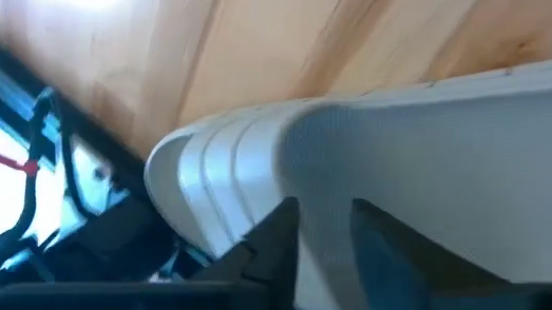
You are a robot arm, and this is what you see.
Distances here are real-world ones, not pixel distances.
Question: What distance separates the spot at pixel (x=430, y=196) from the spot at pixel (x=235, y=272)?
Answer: Looks like 96mm.

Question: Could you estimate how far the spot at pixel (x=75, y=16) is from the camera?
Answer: Roughly 210mm.

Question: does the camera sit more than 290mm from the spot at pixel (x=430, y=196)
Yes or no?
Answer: No

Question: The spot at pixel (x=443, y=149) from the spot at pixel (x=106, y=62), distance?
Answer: approx 199mm

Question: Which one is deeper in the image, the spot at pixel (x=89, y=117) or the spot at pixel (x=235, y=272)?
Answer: That's the spot at pixel (x=89, y=117).

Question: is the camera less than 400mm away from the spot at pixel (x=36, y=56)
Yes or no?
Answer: Yes

